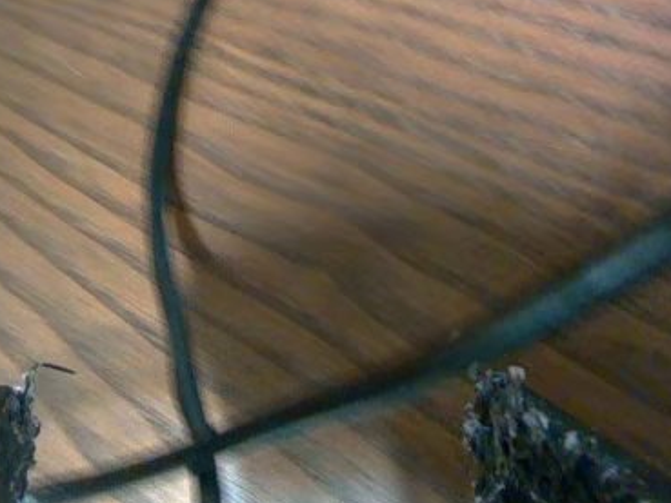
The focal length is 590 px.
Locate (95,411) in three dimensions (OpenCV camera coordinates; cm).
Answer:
(-5.6, 3.8, 13.2)

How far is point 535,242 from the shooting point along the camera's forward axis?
0.110 meters

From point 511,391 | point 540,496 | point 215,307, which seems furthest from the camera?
point 215,307

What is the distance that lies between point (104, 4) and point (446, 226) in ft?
0.340

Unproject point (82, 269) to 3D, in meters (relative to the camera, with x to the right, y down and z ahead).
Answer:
(-0.062, 0.005, 0.137)

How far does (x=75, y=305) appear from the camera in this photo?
13.7 cm

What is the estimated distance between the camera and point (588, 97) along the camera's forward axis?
0.110m

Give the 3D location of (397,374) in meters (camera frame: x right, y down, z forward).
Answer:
(0.011, 0.023, 0.114)

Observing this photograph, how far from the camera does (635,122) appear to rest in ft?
0.354

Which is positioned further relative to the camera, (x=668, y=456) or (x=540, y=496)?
(x=668, y=456)

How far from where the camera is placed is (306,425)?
4.65 inches

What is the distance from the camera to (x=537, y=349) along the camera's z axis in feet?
0.356

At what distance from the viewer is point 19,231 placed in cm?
14.4

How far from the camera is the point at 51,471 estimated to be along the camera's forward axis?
0.134 meters

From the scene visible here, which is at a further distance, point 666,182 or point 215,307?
point 215,307

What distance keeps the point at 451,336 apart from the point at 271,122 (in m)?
0.057

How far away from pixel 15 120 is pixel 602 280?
5.63 inches

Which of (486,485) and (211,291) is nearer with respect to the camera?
(486,485)

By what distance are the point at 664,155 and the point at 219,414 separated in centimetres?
9.5

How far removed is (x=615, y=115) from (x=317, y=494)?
87 millimetres

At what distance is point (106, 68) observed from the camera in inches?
5.55

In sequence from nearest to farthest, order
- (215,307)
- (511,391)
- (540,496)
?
(540,496) → (511,391) → (215,307)

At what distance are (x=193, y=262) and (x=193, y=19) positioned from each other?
58mm
